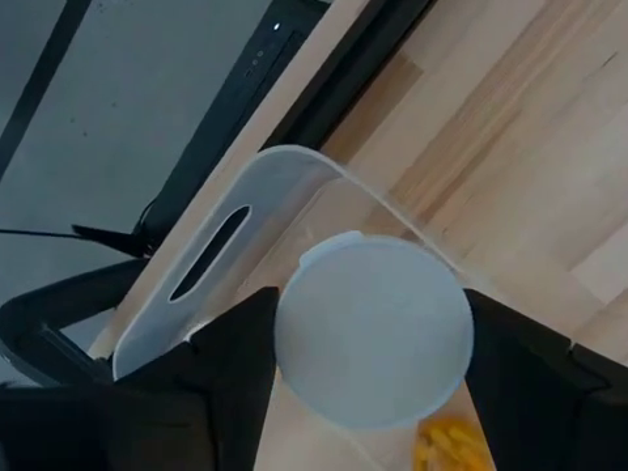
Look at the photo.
(1) Please report the distance between the lens and the orange medicine bottle seen at (377, 332). Use a full sentence.
Solution: The distance between the lens and the orange medicine bottle seen at (377, 332) is 0.093 m.
(2) What's nearer the camera in this picture, the spot at pixel (542, 190) or the spot at pixel (523, 326)? Use a full sentence.
Solution: Of the spot at pixel (542, 190) and the spot at pixel (523, 326), the camera is closer to the spot at pixel (523, 326).
(3) How far away from the viewer does the spot at pixel (183, 119) sit? Use a full sentence.
Solution: In this image, the depth of the spot at pixel (183, 119) is roughly 1.156 m.
(4) Find the real distance, not the image one, between the spot at pixel (523, 326) and the orange medicine bottle seen at (377, 332). Use a full sentence.
Solution: The real-world distance between the spot at pixel (523, 326) and the orange medicine bottle seen at (377, 332) is approximately 0.030 m.
